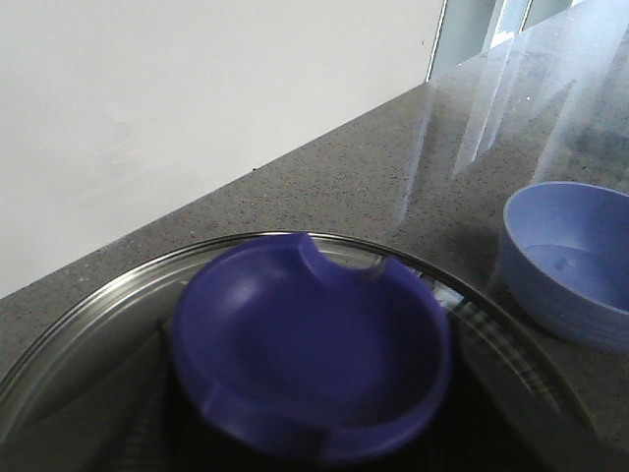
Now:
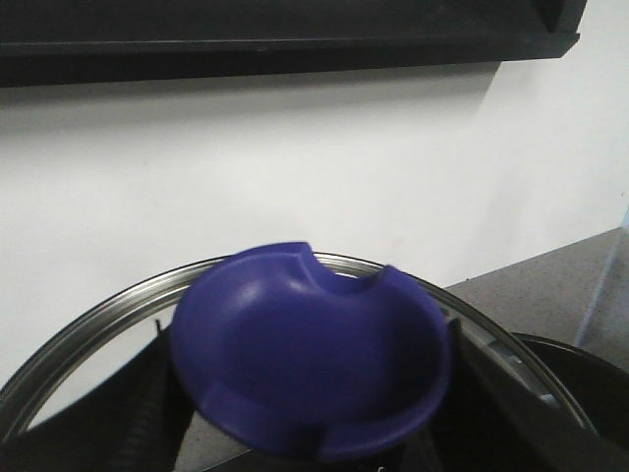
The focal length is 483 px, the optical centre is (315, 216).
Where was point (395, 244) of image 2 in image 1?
[119, 132]
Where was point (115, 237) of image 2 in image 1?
out of view
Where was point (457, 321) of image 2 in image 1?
on the gripper
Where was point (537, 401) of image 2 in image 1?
on the gripper
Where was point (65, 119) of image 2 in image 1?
out of view
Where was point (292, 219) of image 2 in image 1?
out of view
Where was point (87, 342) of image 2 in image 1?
moved
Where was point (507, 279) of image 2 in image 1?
[303, 161]
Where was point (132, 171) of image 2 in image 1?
out of view
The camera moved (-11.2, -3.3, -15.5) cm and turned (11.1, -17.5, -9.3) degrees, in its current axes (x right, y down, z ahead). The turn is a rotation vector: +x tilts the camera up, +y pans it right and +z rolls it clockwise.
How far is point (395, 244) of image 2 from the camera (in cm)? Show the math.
Match in image 1: (119, 132)
Lens distortion: small
Without the rotation = (119, 132) rotated by (-11.1, 17.5, 9.3) degrees = (285, 213)
Disparity in x = 285 − 395 = -110 px
Pixels from centre = 285 − 315 = -30 px
Depth = (focal length × move right − pixels from centre × move ahead) ÷ disparity = (483 × (-11.2) − (-30) × (-15.5)) ÷ (-110) = (-5409.6 − 465) ÷ (-110) = -5874.6 ÷ (-110) = 53.4 cm
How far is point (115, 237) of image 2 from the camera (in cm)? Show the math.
Match in image 1: out of view, so can't triangulate
Estimated depth ≈ 37.0 cm
